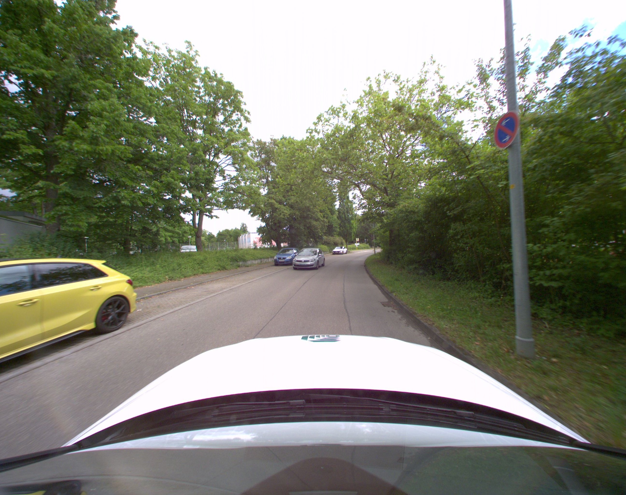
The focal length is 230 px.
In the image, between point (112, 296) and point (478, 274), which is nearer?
point (112, 296)

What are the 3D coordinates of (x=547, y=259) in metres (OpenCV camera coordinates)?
(4.51, 0.27, 4.59)

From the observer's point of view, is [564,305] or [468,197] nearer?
[564,305]

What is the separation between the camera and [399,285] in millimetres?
7784

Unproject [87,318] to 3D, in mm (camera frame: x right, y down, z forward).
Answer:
(-3779, 1171, 3854)

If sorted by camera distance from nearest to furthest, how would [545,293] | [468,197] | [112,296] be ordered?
[112,296] < [545,293] < [468,197]

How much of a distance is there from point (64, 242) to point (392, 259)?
16336 mm

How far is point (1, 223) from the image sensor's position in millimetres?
10025

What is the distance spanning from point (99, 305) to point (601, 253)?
26.5 feet

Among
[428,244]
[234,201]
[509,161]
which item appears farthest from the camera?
[234,201]

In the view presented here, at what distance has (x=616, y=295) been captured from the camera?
3702 millimetres

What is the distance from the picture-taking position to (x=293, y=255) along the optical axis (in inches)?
773

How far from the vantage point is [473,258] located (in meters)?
8.08

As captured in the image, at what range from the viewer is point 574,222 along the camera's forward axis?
4234 mm

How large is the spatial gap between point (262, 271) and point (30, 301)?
462 inches

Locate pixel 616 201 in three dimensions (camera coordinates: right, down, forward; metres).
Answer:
(4.06, -0.59, 3.19)

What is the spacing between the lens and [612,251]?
10.9ft

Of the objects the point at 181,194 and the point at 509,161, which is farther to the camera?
the point at 181,194

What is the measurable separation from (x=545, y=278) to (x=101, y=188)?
1564cm

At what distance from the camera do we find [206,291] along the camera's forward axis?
8.15 metres

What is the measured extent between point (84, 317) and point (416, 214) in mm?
10085

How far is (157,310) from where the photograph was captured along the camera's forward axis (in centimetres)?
579

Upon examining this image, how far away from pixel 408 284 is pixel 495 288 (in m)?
2.30
